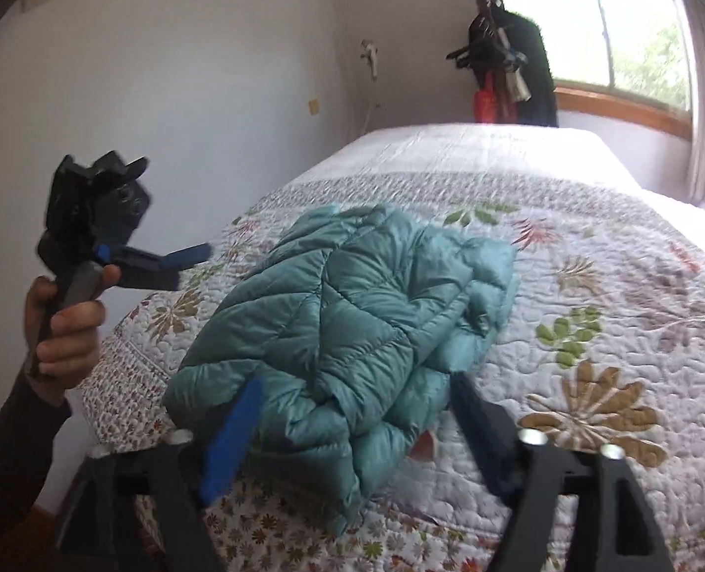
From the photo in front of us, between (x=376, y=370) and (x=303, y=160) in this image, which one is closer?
(x=376, y=370)

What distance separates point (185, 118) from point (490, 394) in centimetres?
135.1

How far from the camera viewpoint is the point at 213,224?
121.5cm

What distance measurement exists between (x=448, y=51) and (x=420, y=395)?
1993 millimetres

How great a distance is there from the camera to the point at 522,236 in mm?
405

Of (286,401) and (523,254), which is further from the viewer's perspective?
(523,254)

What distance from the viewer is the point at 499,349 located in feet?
0.89

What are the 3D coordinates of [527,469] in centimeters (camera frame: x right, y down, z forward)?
(5.1, 5.2, 6.5)

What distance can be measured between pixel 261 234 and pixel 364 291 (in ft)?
1.63

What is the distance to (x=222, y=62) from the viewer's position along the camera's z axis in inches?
40.38

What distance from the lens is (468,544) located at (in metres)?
0.15

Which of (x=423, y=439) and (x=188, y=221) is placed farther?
(x=188, y=221)

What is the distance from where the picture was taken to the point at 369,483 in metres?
0.14

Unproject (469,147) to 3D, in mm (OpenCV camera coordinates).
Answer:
(346, -420, 796)

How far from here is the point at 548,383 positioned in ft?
0.75

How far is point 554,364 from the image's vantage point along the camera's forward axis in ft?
0.78

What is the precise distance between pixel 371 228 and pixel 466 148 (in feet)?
2.30

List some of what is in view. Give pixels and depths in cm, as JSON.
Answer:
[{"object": "jacket", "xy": [351, 333], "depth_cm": 19.0}, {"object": "bed", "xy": [604, 323], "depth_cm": 24.9}]
